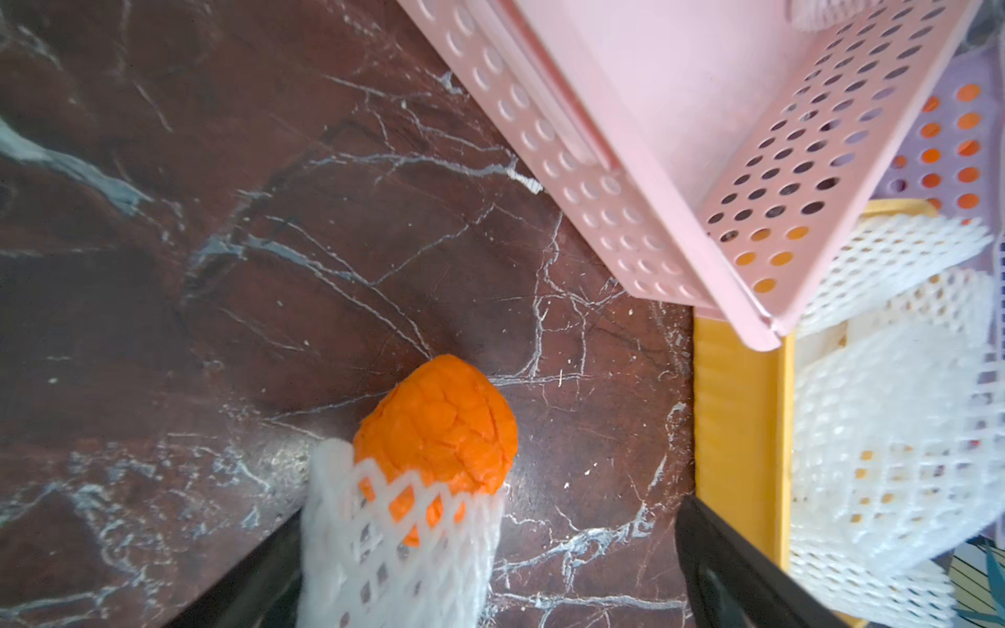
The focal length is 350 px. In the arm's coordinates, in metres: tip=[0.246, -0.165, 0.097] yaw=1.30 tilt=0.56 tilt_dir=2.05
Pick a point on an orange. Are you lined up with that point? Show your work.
Orange: pixel (435, 423)
Spot straight below the gripper: (472, 470)
Gap right in the picture ≈ -0.011 m
Gap up in the picture ≈ 0.015 m
Picture right, in the arm's axes = (cos(yaw), sin(yaw)) = (cos(1.30), sin(1.30)) = (0.267, 0.964)
Picture up, in the arm's axes = (-sin(yaw), cos(yaw)) = (-0.964, 0.267)
Move = gap right × picture right + gap up × picture up = -0.011 × (0.267, 0.964) + 0.015 × (-0.964, 0.267) = (-0.017, -0.007) m
New position = tip + move = (0.246, -0.165) + (-0.017, -0.007) = (0.229, -0.172) m
Distance to move = √((-0.017)² + (-0.007)²) = 0.018 m
Lined up (within 0.02 m)? 0.018 < 0.02, so yes
